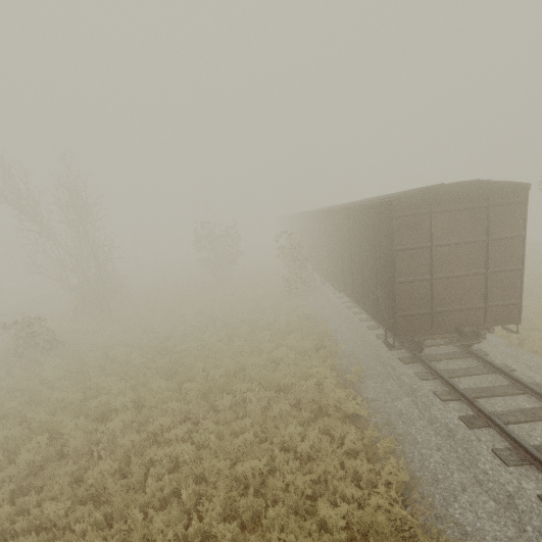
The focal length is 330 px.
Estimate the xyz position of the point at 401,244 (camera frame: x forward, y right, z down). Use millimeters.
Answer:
(8641, 3356, -649)

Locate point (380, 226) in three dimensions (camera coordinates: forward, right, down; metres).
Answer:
(9.41, 3.05, -1.22)

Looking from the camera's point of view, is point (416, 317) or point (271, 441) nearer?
point (271, 441)

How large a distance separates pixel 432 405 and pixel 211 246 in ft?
76.2

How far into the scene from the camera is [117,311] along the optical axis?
2132 centimetres

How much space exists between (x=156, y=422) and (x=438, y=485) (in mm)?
6284

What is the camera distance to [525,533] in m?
4.60

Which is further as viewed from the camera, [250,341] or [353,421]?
[250,341]

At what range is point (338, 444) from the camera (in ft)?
24.1

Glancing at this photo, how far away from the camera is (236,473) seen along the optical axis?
6.48m

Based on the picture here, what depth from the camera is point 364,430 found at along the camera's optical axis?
763 centimetres

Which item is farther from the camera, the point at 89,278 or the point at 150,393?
the point at 89,278

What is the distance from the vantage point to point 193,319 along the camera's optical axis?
17407 millimetres

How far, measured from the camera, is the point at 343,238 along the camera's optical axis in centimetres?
1356

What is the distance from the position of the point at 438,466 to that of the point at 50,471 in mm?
8110

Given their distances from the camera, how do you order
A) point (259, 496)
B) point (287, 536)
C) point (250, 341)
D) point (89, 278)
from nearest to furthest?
point (287, 536)
point (259, 496)
point (250, 341)
point (89, 278)

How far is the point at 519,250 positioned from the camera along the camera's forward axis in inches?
347

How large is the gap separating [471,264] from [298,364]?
586 cm

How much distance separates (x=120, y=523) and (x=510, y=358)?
35.7ft

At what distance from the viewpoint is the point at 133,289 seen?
3131 centimetres

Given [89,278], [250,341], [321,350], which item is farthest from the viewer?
[89,278]

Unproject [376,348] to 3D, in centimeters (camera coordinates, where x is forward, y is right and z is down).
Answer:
(1118, 358, 269)
